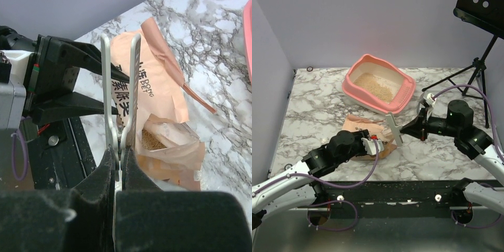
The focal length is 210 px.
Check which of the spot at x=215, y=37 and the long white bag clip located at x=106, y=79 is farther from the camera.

spot at x=215, y=37

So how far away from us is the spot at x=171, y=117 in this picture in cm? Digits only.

28

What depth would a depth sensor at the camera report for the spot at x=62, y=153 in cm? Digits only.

51

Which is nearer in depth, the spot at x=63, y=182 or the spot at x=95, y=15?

spot at x=63, y=182

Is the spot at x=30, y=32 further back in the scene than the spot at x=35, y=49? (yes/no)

yes

